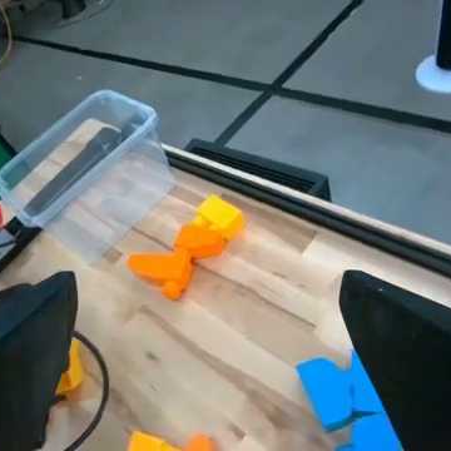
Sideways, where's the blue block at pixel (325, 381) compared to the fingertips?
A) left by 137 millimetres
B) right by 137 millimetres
B
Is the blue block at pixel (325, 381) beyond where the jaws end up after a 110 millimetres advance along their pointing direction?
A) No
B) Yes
B
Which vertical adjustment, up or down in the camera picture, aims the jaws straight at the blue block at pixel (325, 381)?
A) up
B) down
B
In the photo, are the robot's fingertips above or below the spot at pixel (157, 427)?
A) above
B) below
A
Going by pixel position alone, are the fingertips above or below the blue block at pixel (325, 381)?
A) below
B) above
B
